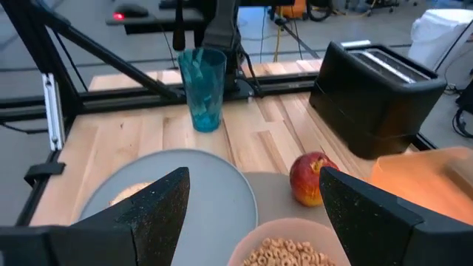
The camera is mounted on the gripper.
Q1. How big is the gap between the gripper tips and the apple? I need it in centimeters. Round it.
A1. 26 cm

